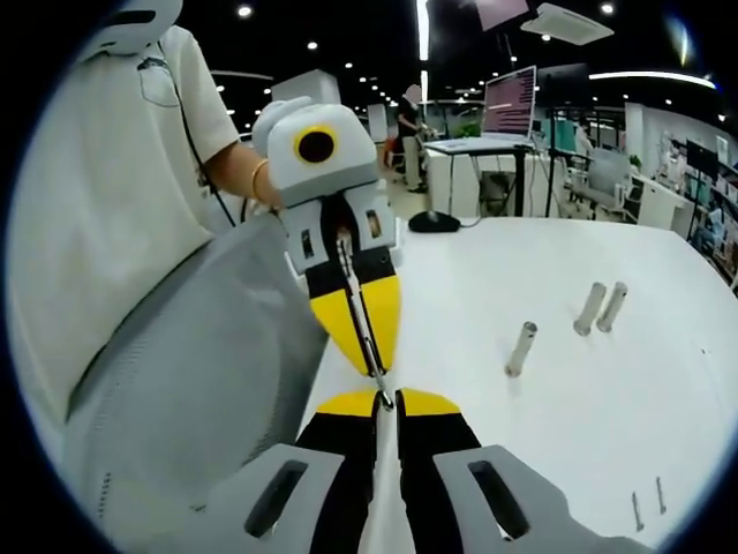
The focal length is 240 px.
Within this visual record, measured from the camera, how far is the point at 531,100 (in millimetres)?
413

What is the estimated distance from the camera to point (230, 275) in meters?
0.223

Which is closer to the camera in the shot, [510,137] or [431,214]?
[431,214]

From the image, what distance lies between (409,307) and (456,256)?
14.7 centimetres

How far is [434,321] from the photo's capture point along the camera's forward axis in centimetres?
28.3

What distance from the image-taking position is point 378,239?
14.4 centimetres

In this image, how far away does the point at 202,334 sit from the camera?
0.593 ft

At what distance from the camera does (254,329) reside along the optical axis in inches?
9.21

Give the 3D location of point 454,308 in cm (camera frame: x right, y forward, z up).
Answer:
(9.2, 29.5, -3.3)

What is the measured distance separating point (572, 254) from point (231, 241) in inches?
21.32

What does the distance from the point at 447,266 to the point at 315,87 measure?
4.146 m

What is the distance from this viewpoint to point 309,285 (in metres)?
0.132

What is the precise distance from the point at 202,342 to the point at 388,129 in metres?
5.734

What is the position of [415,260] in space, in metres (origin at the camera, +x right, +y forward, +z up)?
(0.058, 0.406, 0.037)

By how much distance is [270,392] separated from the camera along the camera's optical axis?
0.728ft

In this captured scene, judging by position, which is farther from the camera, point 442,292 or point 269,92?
point 269,92

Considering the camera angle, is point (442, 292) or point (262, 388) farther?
point (442, 292)
